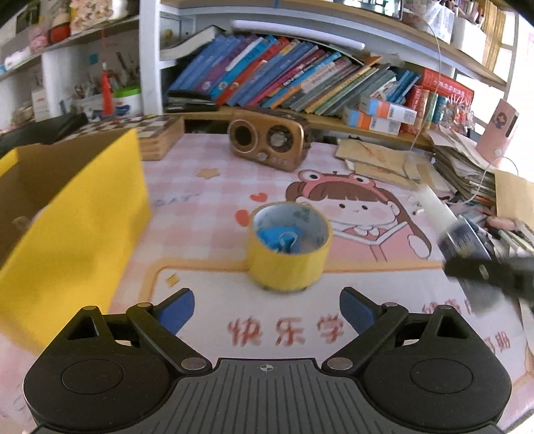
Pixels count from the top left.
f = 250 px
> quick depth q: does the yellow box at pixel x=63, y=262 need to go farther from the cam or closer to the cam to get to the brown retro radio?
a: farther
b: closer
a: farther
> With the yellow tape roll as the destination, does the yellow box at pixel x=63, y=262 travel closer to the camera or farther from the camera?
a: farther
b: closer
a: farther
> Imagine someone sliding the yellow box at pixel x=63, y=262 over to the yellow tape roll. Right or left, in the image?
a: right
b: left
a: right
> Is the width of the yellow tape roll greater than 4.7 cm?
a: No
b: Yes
b: Yes
